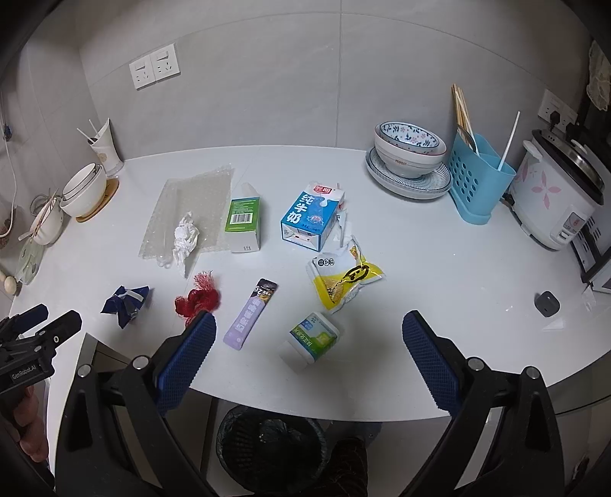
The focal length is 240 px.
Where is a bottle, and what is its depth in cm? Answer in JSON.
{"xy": [313, 338], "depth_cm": 24.0}
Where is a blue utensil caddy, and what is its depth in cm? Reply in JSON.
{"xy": [477, 176], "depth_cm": 33.7}
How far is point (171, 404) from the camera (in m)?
0.058
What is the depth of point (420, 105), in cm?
41.1
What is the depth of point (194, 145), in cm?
57.0
